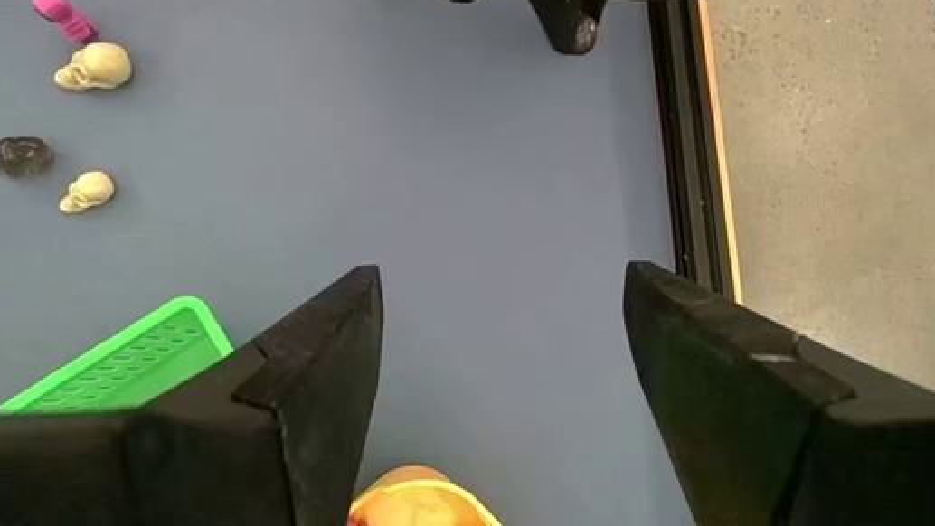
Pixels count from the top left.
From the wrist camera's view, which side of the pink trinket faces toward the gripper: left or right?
right

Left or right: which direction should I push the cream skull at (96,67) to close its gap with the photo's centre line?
right

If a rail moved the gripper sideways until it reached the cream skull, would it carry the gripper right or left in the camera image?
left

